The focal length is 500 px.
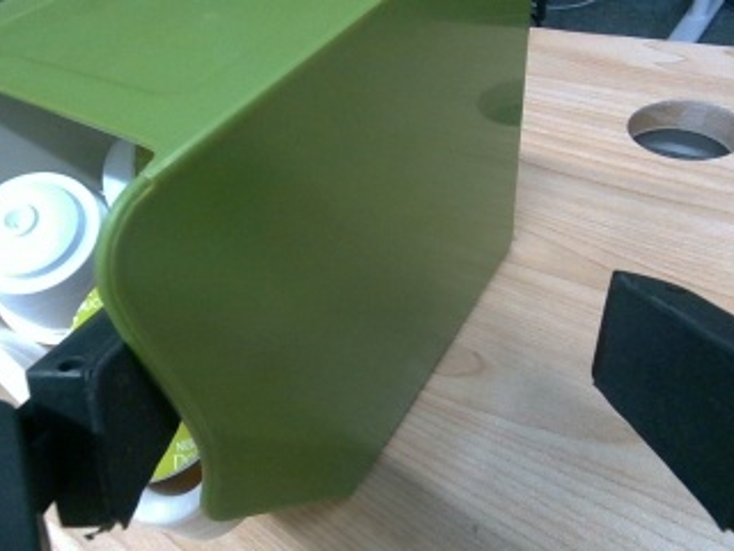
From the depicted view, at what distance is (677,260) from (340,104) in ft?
0.550

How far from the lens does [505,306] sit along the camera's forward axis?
0.632ft

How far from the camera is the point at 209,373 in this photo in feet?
0.255

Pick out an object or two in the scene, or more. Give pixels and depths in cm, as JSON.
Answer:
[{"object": "box", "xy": [322, 253], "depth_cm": 9.3}]

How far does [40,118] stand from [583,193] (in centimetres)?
21.5

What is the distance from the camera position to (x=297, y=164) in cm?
7.8

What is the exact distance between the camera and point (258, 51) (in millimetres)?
77

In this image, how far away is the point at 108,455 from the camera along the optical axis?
2.39 inches

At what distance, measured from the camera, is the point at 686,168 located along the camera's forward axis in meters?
0.225

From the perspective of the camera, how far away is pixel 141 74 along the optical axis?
0.262 ft

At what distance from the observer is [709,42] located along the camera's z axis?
141.1cm

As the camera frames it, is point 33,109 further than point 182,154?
Yes

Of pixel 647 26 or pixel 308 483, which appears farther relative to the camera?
pixel 647 26

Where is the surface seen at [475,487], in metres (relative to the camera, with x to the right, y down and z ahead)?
(0.033, 0.064, 0.152)

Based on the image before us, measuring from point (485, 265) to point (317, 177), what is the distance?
0.115 m

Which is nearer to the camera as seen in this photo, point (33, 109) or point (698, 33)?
point (33, 109)

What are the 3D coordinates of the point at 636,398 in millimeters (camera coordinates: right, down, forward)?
(44, 20, 82)

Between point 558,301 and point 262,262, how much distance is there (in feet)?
0.467
